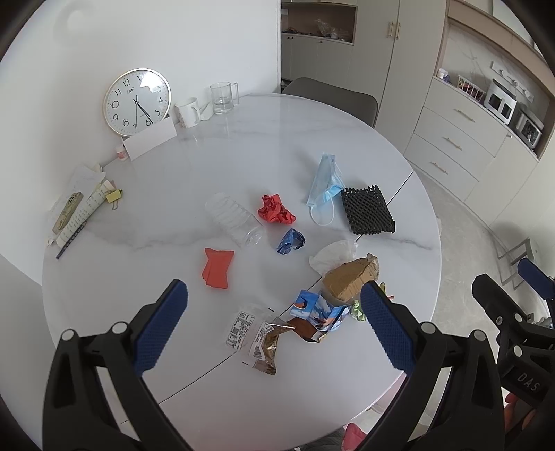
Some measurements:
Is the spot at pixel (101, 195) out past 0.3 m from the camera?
yes
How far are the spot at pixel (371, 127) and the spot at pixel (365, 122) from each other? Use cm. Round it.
3 cm
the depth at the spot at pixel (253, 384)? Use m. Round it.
0.27 m
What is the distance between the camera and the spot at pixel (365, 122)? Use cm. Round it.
73 cm
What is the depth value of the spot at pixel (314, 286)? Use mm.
366 mm
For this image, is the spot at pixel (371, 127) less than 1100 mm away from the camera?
yes
